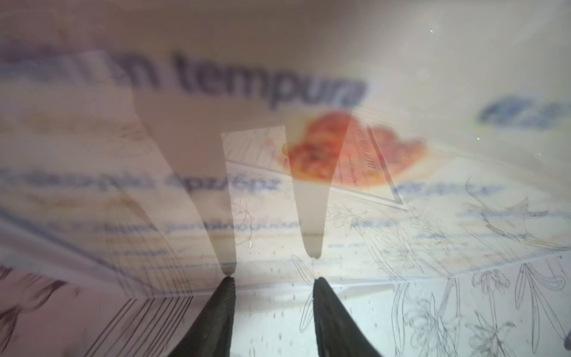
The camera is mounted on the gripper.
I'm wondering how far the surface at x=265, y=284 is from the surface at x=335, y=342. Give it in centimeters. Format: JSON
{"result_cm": 6.7}
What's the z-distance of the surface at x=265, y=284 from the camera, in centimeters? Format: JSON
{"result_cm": 13.1}
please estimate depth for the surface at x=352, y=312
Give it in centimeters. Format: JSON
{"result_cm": 14.9}
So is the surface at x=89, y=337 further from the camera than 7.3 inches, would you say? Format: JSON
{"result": false}
